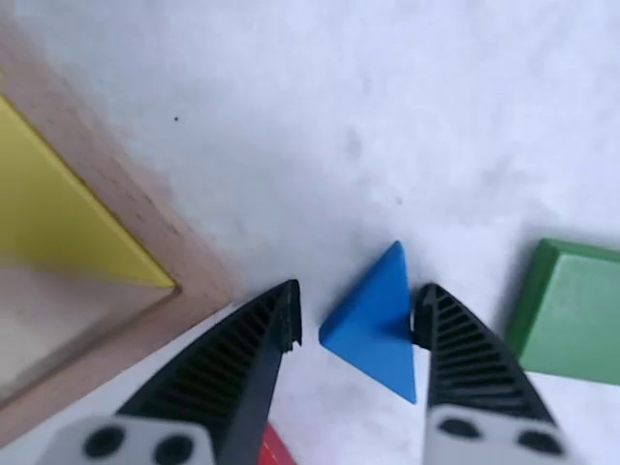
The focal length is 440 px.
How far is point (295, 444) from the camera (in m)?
0.13
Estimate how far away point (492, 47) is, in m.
0.09
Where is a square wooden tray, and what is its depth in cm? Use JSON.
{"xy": [127, 207], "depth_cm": 9.2}
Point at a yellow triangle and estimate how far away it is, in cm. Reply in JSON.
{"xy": [58, 214], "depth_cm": 9.3}
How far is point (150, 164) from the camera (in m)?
0.10
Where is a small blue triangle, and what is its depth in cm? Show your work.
Location: (378, 325)
Edges: (320, 327), (410, 322)
Span in the image = √((410 − 320)² + (327 − 322)²) = 90 px
True span ≈ 2.3 cm
Depth = focal length × true span / span in the image = 440 × 2.3 / 90 = 11.2 cm
